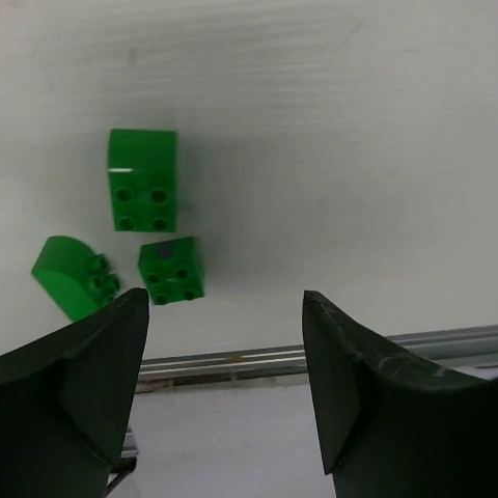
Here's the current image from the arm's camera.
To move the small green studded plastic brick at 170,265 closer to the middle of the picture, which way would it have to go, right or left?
right
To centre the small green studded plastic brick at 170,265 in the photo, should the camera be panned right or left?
left
